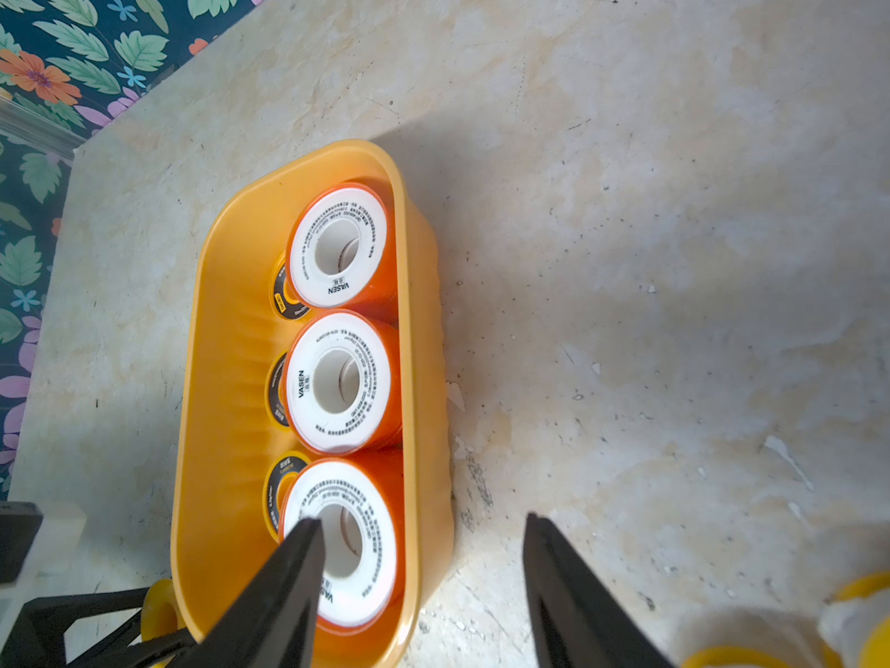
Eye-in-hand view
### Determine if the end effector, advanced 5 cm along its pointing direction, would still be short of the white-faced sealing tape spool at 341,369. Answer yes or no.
yes

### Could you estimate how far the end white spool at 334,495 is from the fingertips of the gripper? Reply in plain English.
Straight-line range from the fingertips to the end white spool at 334,495: 9.1 cm.

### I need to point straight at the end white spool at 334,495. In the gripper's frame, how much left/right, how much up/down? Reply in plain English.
The sideways and vertical offset from the gripper's axis to the end white spool at 334,495 is 3.6 cm to the left and 5.7 cm down.

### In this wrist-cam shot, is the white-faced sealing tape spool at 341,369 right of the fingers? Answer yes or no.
no

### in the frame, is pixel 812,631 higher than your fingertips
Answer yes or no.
No.

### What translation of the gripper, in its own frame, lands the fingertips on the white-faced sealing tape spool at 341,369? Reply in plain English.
The TCP reaches the white-faced sealing tape spool at 341,369 after a tool-frame translation of 3.7 cm to the left, 2.0 cm down and 10.6 cm forward.

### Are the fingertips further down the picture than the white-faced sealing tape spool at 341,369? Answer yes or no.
Yes.

